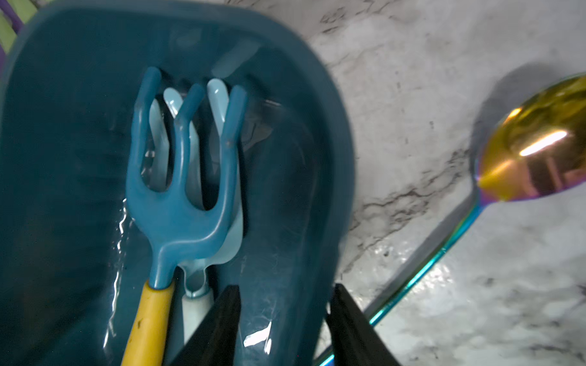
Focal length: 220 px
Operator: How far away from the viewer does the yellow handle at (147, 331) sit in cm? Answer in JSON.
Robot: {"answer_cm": 12.5}
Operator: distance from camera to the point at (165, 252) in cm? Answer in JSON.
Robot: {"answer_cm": 11.8}
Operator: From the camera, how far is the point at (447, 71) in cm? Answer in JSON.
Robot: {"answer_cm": 11.2}
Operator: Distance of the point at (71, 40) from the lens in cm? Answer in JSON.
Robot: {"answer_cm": 9.4}
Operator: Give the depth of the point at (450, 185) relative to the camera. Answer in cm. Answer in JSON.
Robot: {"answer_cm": 11.5}
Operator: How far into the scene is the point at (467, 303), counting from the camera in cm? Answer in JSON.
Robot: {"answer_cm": 11.6}
